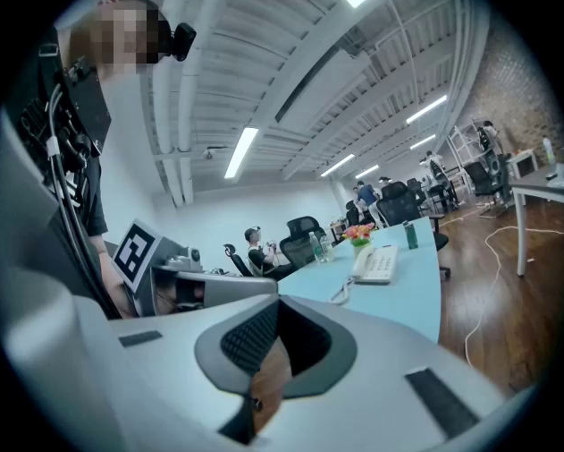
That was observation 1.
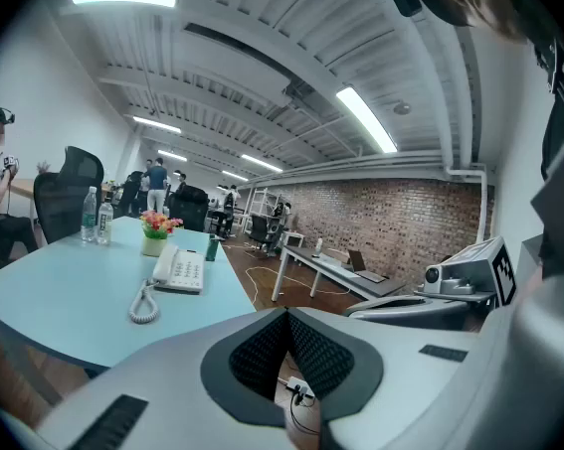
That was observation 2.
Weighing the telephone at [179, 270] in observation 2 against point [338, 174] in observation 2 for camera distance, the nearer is the telephone at [179, 270] in observation 2.
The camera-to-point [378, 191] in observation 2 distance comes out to 9 feet.
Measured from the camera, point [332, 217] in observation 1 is 15 feet away.
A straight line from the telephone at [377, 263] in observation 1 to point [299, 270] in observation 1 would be 2 feet long.
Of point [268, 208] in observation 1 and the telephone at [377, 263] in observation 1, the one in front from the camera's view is the telephone at [377, 263] in observation 1.
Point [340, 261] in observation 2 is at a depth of 5 feet.
